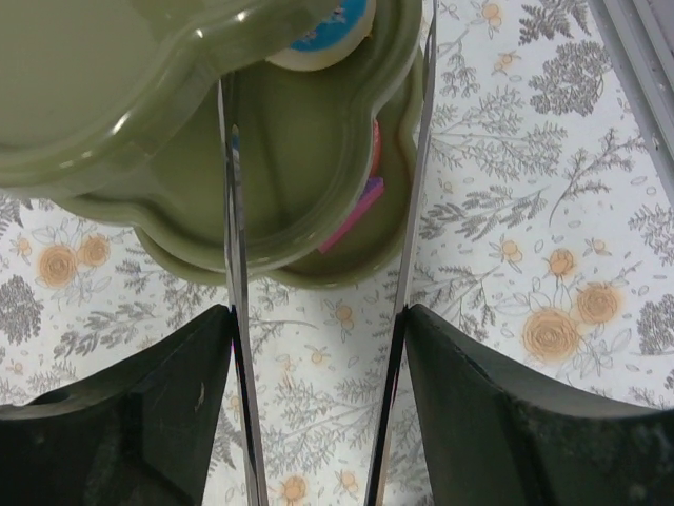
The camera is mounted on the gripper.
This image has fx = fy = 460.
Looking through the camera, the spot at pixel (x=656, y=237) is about 0.342 metres away.
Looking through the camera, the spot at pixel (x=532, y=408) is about 0.067 metres away.
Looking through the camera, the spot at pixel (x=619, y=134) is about 0.352 metres away.
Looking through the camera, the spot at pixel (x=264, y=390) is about 0.372 metres away.
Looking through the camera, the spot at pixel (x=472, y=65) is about 0.373 metres away.
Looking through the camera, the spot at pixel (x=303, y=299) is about 0.374 metres away.
